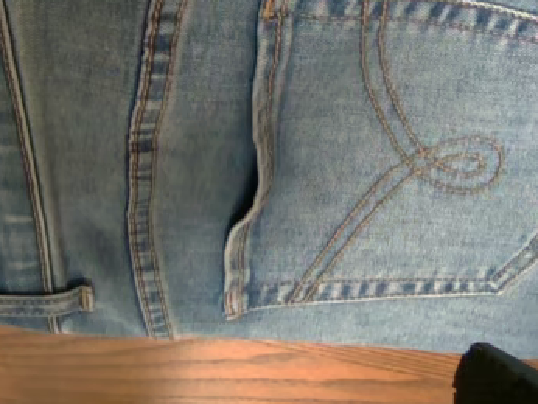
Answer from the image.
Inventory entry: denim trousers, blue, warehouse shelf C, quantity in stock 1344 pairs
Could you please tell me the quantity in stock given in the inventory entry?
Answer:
The quantity in stock is 1344 pairs.
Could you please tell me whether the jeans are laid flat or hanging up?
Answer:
The jeans are laid flat.
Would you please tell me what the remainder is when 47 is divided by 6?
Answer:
The remainder is 5.
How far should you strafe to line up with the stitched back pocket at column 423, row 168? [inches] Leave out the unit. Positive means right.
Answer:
+3.3
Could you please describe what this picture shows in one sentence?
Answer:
A close-up of blue denim jeans with a back pocket decorated with looping stitching, lying on a wooden surface, with a dark object at the lower right corner.
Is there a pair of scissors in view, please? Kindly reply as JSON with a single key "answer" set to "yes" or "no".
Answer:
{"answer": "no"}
